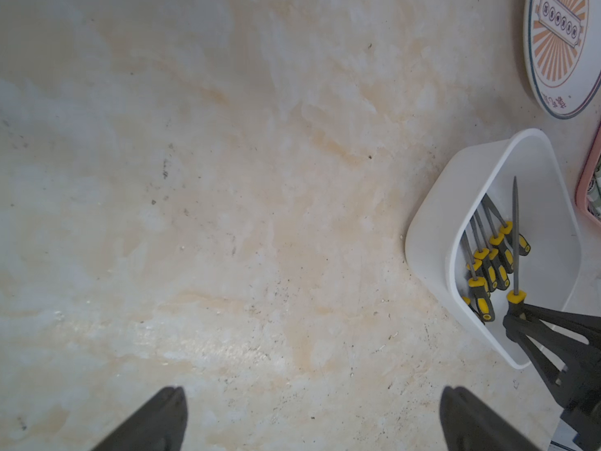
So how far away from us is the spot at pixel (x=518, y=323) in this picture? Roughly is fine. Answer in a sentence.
The range from the camera to the spot at pixel (x=518, y=323) is 26 cm.
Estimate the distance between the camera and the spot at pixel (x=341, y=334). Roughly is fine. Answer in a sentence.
The spot at pixel (x=341, y=334) is at a depth of 26 cm.
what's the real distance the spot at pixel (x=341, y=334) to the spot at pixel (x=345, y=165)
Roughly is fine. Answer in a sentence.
The distance from the spot at pixel (x=341, y=334) to the spot at pixel (x=345, y=165) is 15 cm.
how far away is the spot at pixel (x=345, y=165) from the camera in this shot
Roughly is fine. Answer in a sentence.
In this image, the depth of the spot at pixel (x=345, y=165) is roughly 23 cm.
